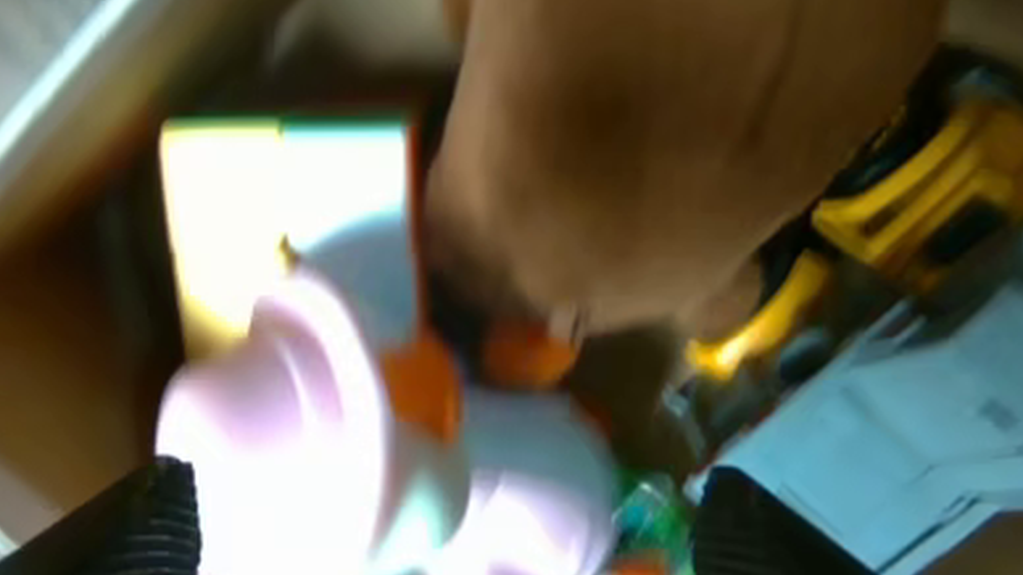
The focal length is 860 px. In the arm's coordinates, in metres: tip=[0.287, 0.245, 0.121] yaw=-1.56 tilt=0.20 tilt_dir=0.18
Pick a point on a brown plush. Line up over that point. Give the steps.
Brown plush: pixel (707, 38)
Where the gripper would land: (450, 301)
Error right in the image ≈ 0.039 m
Error up in the image ≈ 0.053 m
Image right, in the arm's axes = (cos(yaw), sin(yaw)) = (cos(-1.56), sin(-1.56)) = (0.011, -1.000)
Image up, in the arm's axes = (-sin(yaw), cos(yaw)) = (1.000, 0.011)
Move = error right × image right + error up × image up = 0.039 × (0.011, -1.000) + 0.053 × (1.000, 0.011) = (0.053, -0.038) m
New position = tip + move = (0.287, 0.245) + (0.053, -0.038) = (0.340, 0.207) m
Length of the move = √(0.053² + (-0.038)²) = 0.065 m
Lined up before moving (within 0.02 m)? 0.065 ≥ 0.02, so no
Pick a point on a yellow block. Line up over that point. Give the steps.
Yellow block: pixel (262, 183)
Where the gripper would land: (450, 301)
Error right in the image ≈ -0.038 m
Error up in the image ≈ 0.023 m
Image right, in the arm's axes = (cos(yaw), sin(yaw)) = (cos(-1.56), sin(-1.56)) = (0.011, -1.000)
Image up, in the arm's axes = (-sin(yaw), cos(yaw)) = (1.000, 0.011)
Move = error right × image right + error up × image up = -0.038 × (0.011, -1.000) + 0.023 × (1.000, 0.011) = (0.023, 0.038) m
New position = tip + move = (0.287, 0.245) + (0.023, 0.038) = (0.310, 0.283) m
Length of the move = √(0.023² + 0.038²) = 0.044 m
Lined up before moving (within 0.02 m)? 0.044 ≥ 0.02, so no
